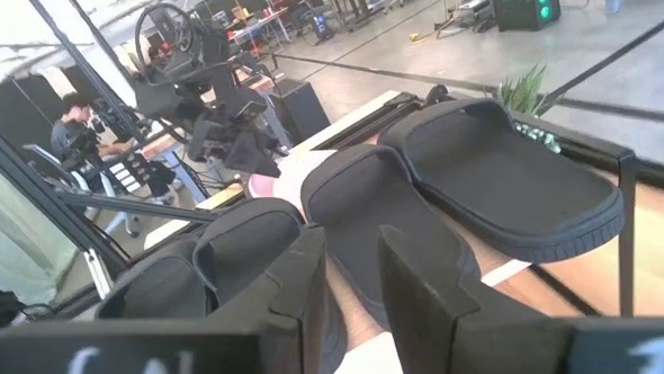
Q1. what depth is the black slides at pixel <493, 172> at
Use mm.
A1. 265

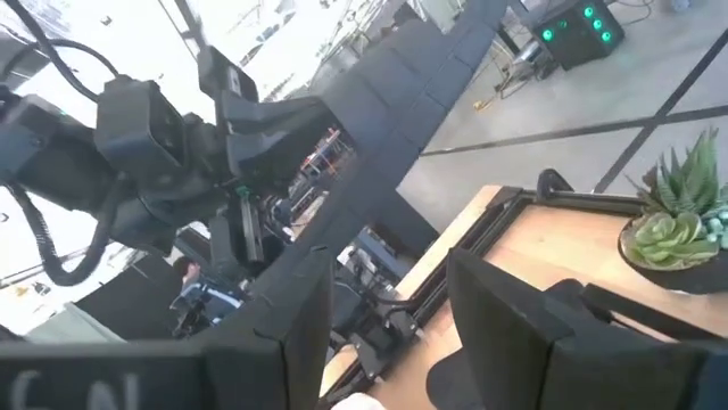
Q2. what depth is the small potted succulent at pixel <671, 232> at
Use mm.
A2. 338

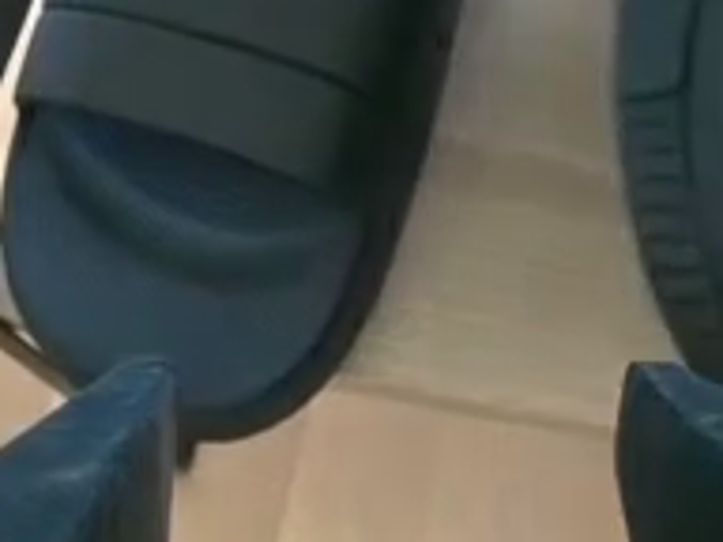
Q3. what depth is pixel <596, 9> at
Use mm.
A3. 302

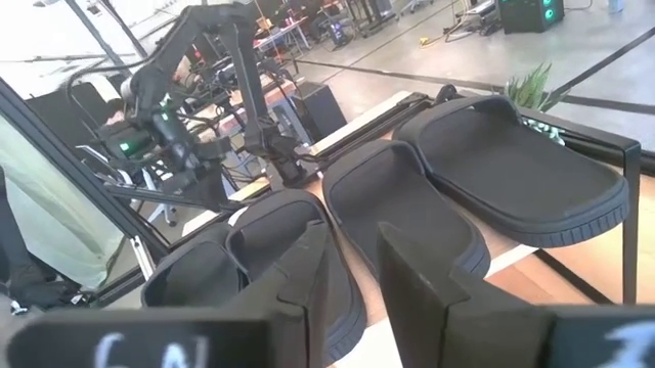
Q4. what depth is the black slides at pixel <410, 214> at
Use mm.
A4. 260

